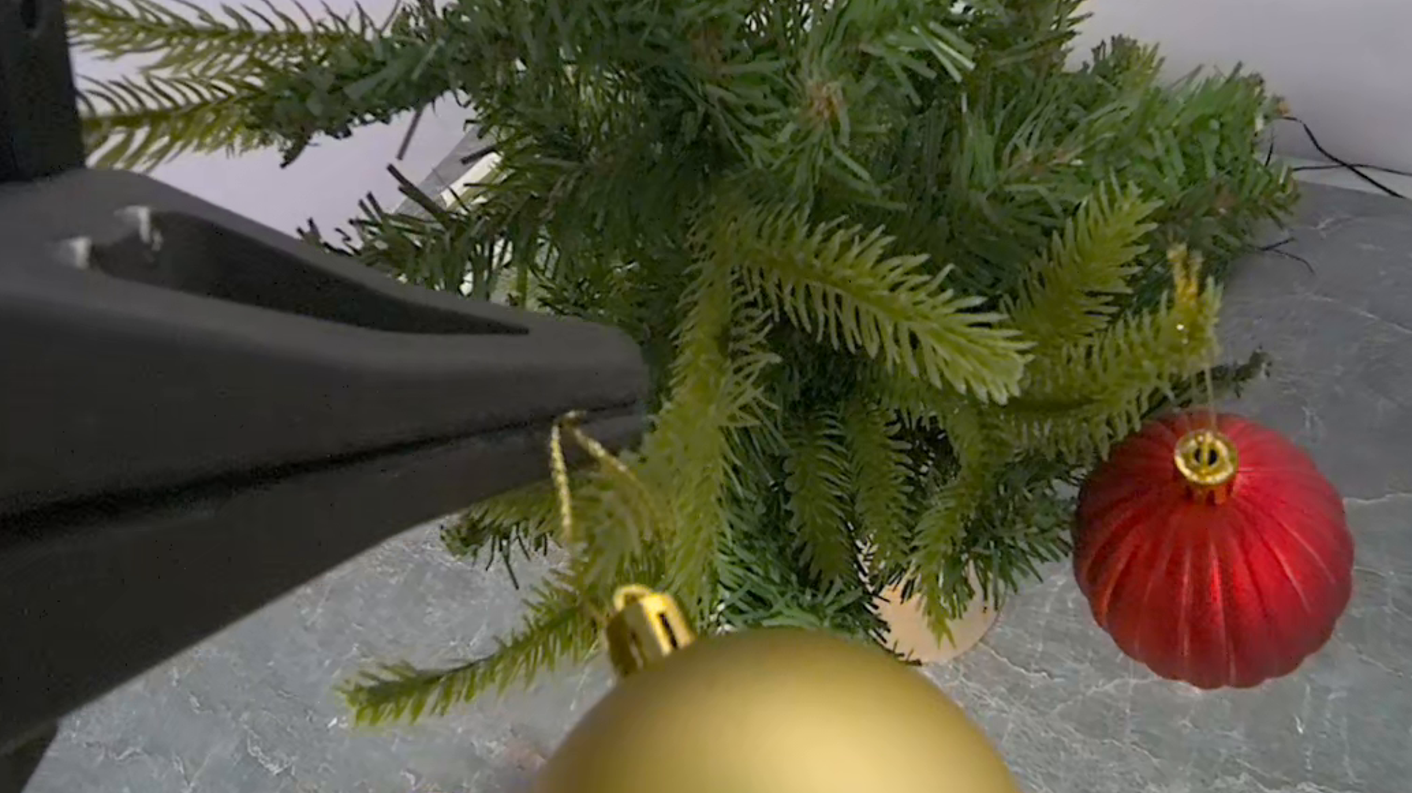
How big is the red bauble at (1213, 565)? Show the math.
Actual size ≈ 5.4 cm
Edges: (1213, 415), (1213, 687)
Size in the image = 687 - 415 = 272 px
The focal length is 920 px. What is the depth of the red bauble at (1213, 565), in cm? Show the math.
Depth = focal length * actual size / size in the image = 920 * 5.4 / 272 = 18.3 cm
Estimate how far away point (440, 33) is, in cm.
19.1
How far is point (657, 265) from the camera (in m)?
0.238
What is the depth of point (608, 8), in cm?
20.6
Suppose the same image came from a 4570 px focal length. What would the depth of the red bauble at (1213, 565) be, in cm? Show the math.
Depth = focal length * actual size / size in the image = 4570 * 5.4 / 272 = 90.7 cm
